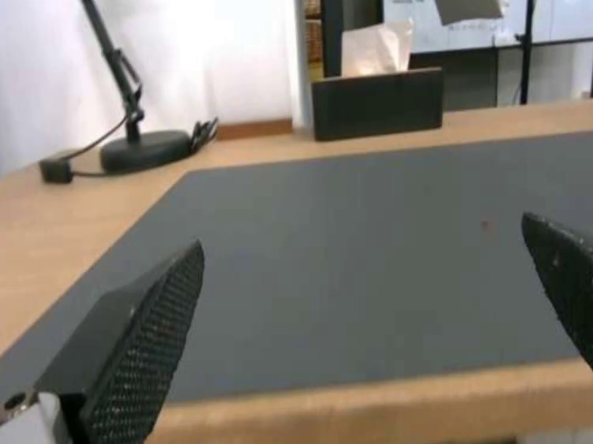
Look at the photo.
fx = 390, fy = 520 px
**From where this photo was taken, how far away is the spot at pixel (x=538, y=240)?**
Approx. 3.9 inches

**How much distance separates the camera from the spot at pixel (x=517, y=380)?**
Approx. 7.4 inches

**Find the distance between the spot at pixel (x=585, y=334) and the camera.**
Approx. 3.2 inches

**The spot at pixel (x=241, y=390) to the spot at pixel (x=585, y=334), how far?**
Approx. 6.5 inches

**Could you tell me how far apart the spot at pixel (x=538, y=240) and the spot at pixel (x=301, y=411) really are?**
Approx. 5.3 inches

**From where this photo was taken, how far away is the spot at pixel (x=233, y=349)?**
Approx. 9.3 inches

